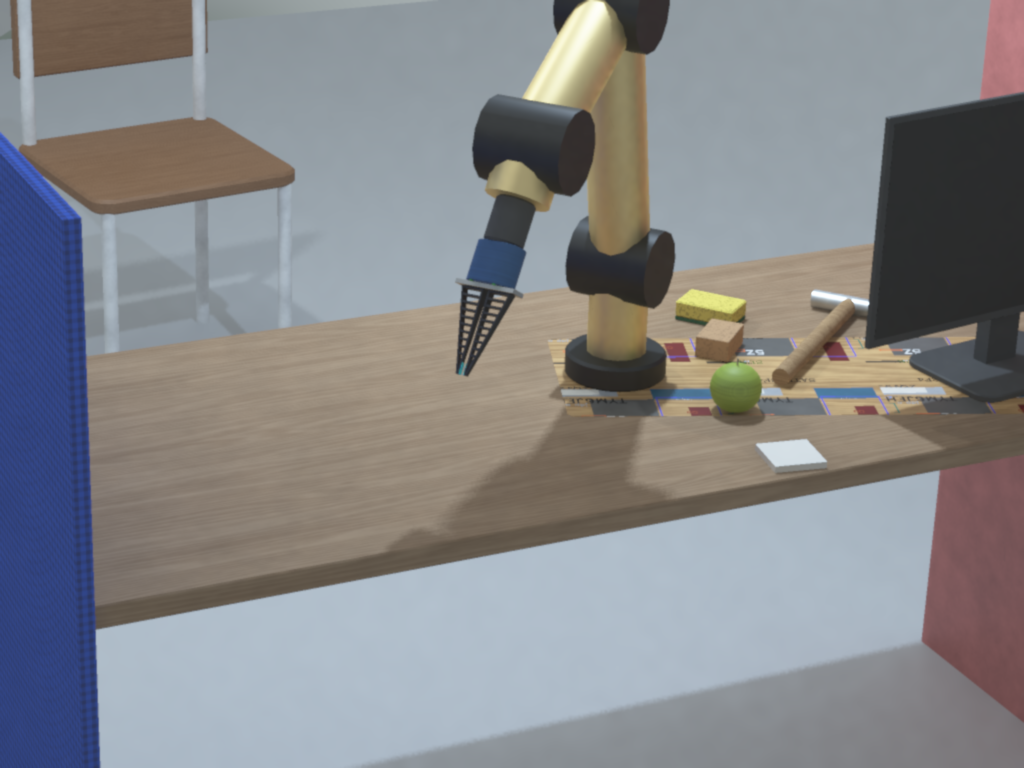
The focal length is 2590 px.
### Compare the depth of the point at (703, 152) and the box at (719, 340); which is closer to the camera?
the box at (719, 340)

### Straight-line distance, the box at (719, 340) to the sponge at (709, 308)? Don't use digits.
thirteen centimetres

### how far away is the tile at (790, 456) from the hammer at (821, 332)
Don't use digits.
thirty-nine centimetres

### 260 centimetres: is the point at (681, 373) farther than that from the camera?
yep

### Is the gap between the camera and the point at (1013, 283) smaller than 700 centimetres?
yep

